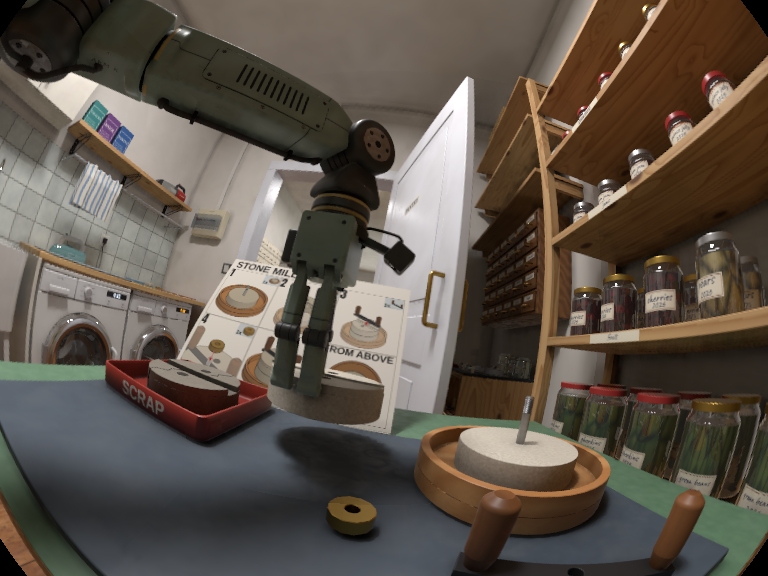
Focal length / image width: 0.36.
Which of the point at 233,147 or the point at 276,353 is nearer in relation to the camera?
the point at 276,353

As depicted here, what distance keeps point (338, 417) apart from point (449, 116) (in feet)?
4.360

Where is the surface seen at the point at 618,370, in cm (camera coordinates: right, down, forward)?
(71.2, 25.0, 60.0)

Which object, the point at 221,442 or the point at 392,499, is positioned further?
the point at 221,442

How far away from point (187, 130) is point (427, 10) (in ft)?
7.106

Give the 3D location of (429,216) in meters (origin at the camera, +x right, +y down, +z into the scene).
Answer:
(0.186, -0.292, 1.094)

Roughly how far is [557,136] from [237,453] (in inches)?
59.35

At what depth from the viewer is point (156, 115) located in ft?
4.377

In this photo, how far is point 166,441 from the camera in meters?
0.166

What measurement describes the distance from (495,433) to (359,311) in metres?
0.344

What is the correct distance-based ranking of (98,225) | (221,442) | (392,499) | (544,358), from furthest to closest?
(98,225)
(544,358)
(221,442)
(392,499)

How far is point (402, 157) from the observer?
6.841ft

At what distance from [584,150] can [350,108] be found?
2.265m

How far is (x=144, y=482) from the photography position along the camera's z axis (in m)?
0.102

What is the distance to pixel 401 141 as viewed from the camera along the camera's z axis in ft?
6.957

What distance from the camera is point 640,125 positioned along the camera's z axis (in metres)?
0.406

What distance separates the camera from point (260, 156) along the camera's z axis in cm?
213.1

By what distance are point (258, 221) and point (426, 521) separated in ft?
7.358

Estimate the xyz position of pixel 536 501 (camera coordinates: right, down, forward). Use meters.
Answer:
(0.108, 0.151, 0.133)

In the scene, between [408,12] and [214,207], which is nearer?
[408,12]

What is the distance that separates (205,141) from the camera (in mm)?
2028

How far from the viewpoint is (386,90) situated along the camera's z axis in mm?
1985

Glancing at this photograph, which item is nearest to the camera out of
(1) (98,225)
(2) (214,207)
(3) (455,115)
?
(3) (455,115)
